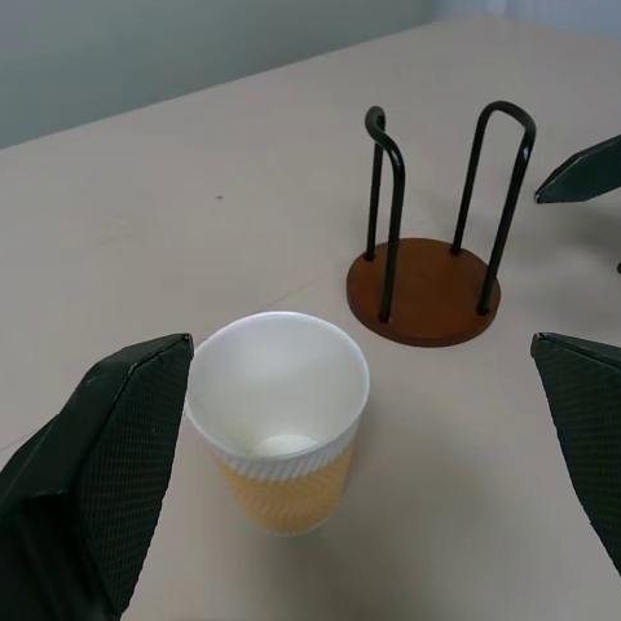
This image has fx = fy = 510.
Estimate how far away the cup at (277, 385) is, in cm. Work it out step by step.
True size ≈ 9.1 cm
Opposite edges: (245, 511), (296, 314)
Size in the image = √((296 - 245)² + (511 - 314)²) = 203 px
Depth = focal length · true size / size in the image = 510 · 9.1 / 203 = 22.9 cm
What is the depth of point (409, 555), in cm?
23.1
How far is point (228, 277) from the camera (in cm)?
37.7
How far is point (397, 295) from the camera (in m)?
0.344
